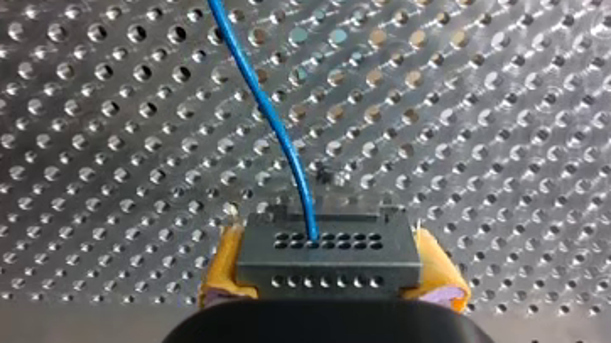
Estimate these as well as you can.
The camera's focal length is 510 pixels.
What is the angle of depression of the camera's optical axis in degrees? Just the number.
63
